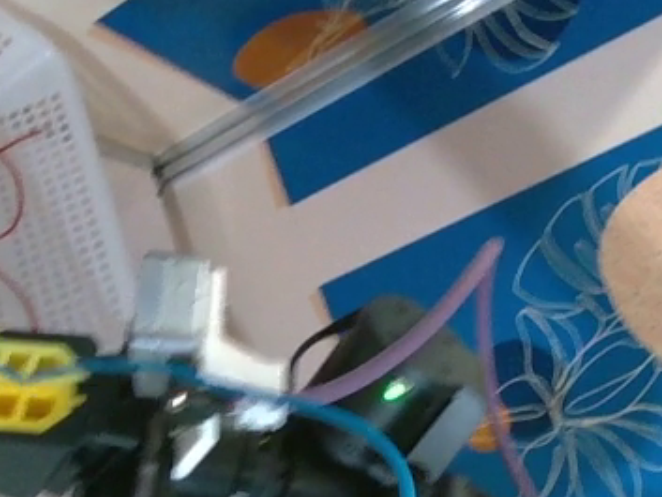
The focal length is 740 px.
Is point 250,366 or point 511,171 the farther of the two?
point 511,171

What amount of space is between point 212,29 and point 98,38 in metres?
0.115

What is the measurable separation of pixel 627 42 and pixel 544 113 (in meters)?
0.115

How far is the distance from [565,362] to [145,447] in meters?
0.598

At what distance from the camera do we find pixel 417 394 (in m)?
0.303

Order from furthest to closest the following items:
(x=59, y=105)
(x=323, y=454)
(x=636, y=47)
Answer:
(x=636, y=47) > (x=59, y=105) > (x=323, y=454)

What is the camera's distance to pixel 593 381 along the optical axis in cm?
77.0

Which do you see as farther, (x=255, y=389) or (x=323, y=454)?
(x=323, y=454)

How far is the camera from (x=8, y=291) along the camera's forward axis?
0.646m

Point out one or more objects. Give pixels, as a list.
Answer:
- thin blue cable (361, 426)

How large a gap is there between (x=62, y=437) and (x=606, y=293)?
0.640m

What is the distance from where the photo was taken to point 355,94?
933 millimetres

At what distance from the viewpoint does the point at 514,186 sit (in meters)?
0.834

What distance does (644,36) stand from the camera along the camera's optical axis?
79.3 cm

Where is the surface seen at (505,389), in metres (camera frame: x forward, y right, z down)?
(0.808, 0.196, 0.158)

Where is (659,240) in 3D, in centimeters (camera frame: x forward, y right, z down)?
(76.1, 35.0, -0.9)

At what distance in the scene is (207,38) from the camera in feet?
2.668

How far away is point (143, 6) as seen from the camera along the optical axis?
0.736 metres
